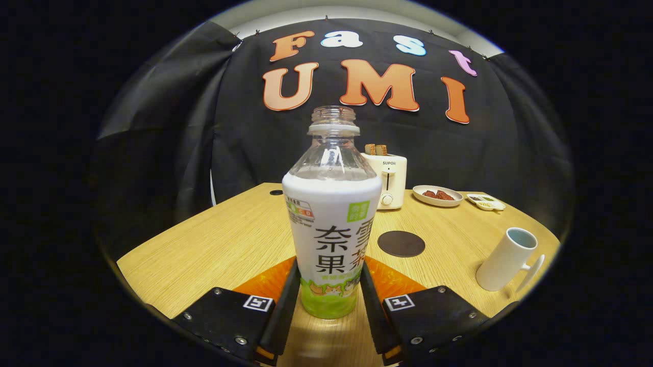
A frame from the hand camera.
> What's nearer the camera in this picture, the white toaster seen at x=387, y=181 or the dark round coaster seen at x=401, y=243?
the dark round coaster
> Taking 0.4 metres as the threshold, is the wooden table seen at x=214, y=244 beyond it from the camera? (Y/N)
N
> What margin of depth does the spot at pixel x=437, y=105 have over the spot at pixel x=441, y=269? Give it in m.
~0.387 metres
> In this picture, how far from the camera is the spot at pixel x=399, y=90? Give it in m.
~0.569 metres
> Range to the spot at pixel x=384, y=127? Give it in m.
~0.633 metres
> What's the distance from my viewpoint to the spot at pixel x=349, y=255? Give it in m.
~0.094 metres
